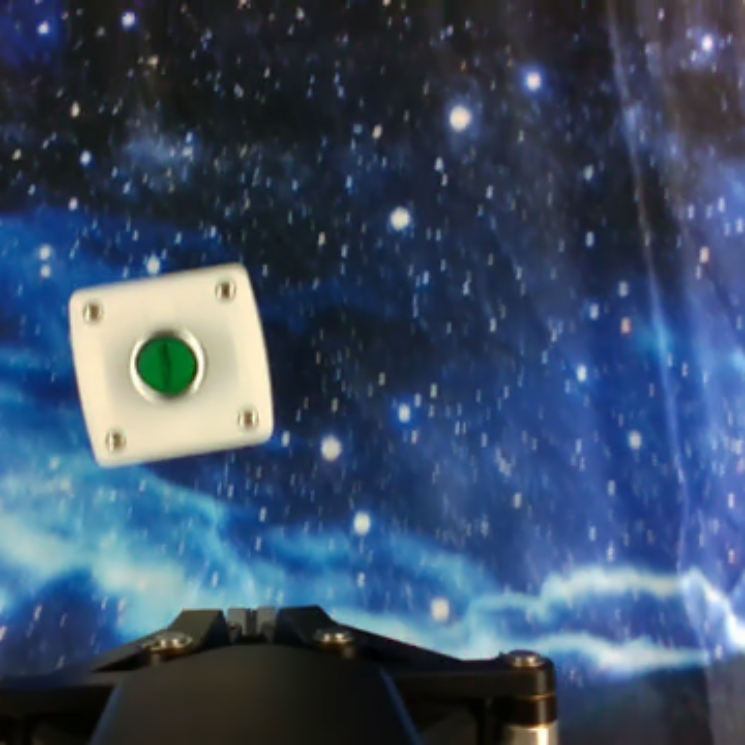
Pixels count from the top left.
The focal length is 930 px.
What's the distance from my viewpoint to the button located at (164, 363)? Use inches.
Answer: 14.3
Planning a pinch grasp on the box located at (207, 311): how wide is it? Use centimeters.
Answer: 7.7
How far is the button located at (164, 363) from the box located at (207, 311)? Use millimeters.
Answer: 28
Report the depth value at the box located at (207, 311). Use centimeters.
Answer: 37.0
